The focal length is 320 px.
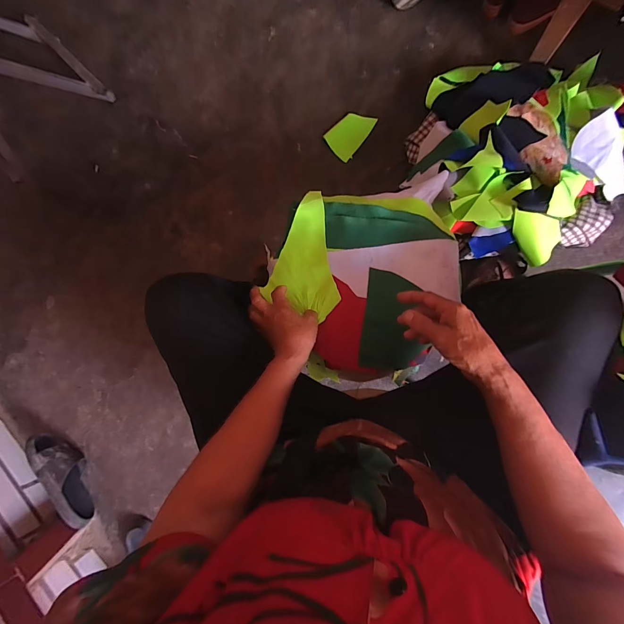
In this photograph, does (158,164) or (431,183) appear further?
(158,164)

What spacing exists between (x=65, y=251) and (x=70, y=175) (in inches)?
9.66

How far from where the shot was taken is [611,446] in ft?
1.163

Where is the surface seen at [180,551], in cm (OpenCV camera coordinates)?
(-10.1, 18.4, 24.3)

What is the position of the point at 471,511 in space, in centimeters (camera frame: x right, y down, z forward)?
(16.5, 20.6, 32.6)

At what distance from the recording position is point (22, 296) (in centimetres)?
103.0

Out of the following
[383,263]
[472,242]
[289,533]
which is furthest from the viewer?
[472,242]

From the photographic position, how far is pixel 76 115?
103.1 centimetres

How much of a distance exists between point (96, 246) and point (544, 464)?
1.209m

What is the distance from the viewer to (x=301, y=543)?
24.0cm

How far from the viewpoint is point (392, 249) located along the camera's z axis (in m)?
0.532

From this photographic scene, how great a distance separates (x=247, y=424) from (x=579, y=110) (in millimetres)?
910

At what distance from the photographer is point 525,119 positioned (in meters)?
0.722

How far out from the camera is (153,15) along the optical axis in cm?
103.1

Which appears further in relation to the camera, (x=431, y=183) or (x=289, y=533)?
(x=431, y=183)

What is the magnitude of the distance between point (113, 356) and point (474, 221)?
1065 mm

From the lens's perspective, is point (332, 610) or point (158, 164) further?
point (158, 164)

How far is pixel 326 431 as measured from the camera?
1.226 feet

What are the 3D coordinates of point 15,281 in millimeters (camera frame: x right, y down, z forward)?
(-982, -103, 1047)

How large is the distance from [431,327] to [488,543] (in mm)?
221

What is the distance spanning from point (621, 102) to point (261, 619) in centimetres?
102.3

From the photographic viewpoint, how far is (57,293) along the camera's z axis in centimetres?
100.4

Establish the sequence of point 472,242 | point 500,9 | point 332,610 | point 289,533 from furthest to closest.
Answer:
point 500,9, point 472,242, point 289,533, point 332,610
